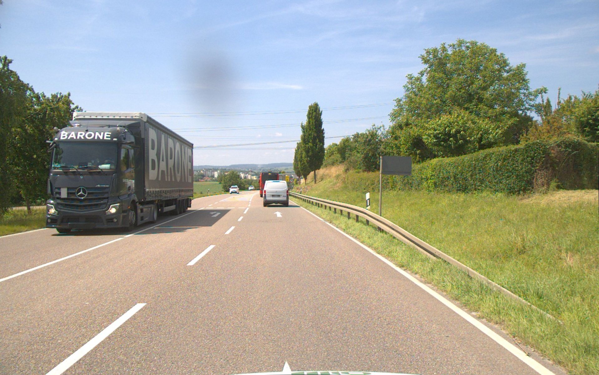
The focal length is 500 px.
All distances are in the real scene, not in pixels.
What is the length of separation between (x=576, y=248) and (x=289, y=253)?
5713 millimetres

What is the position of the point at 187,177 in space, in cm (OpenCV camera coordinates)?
(-680, -41, 2927)

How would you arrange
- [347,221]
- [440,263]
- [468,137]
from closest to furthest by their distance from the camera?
[440,263] → [347,221] → [468,137]

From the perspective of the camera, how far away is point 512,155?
53.3 feet

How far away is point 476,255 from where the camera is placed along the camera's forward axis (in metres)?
10.1

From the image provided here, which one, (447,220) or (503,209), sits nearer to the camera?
(503,209)

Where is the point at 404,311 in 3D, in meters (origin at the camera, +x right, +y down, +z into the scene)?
(1.22, 1.48, 6.16)

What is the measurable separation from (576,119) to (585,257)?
13.0 metres

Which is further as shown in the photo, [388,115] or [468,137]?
[388,115]

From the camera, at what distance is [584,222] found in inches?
376

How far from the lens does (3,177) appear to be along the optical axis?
22.7 metres

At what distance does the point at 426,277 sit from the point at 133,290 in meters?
4.61

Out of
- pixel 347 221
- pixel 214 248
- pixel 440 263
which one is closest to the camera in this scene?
pixel 440 263

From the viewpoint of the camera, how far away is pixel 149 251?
11.9m

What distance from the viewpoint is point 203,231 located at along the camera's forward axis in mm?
17207

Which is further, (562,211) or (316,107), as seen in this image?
(316,107)

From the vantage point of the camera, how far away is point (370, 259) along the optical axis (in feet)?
34.7

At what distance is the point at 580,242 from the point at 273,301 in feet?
17.6

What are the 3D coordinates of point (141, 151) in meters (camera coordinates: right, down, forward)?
(-6.10, -1.16, 18.82)

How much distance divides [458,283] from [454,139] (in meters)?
17.6

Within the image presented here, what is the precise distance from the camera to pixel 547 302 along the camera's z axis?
5991 mm

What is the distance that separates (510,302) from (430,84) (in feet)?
130

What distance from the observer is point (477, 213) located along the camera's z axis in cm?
1426
